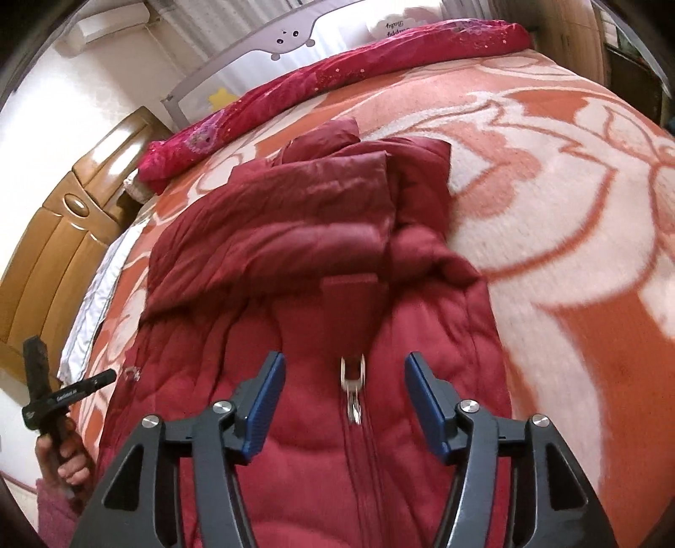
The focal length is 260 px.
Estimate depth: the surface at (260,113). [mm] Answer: It's about 743 mm away.
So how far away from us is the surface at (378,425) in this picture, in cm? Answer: Depth: 13.3 cm.
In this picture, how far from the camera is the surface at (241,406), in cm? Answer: Somewhere near 7.7 cm.
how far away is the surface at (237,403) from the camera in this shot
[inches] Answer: The depth is 3.1 in.
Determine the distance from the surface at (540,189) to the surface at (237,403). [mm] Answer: They're about 303 mm apart.
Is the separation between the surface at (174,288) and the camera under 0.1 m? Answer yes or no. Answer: No.
